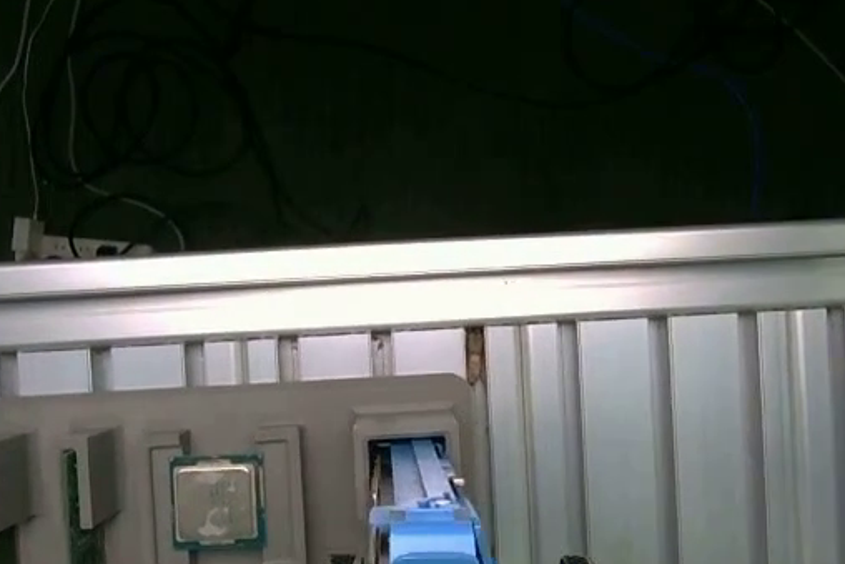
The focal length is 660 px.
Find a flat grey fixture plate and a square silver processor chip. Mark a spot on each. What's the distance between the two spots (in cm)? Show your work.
Flat grey fixture plate: pixel (311, 408), depth ≈ 27.4 cm
Square silver processor chip: pixel (217, 501), depth ≈ 26.0 cm
Gap in the image plane ≈ 5.0 cm
Depth gap = 27.4 - 26.0 = 1.4 cm
Total distance = √(gap in the image plane² + depth gap²) = √(5.0² + 1.4²) = 5.2 cm
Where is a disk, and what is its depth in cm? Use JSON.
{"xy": [431, 558], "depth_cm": 13.0}
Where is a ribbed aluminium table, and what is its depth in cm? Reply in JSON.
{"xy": [726, 450], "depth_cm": 28.7}
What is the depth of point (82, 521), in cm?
24.8
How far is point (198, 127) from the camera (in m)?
1.111
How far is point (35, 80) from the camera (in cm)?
111.3
